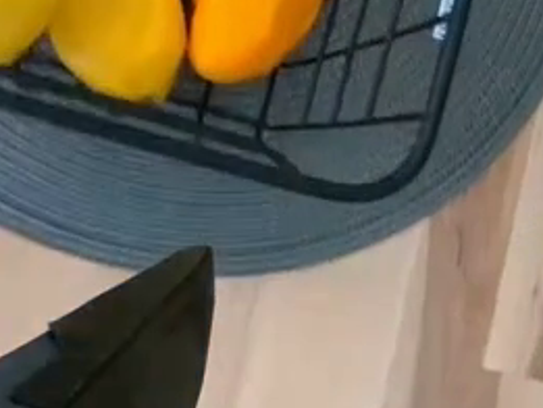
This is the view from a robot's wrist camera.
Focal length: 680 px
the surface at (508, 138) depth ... 308 mm.
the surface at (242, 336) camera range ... 296 mm.
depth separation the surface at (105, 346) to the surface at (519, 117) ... 235 mm.
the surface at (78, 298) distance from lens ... 287 mm.
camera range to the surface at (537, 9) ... 309 mm.
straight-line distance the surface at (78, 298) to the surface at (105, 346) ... 223 mm.
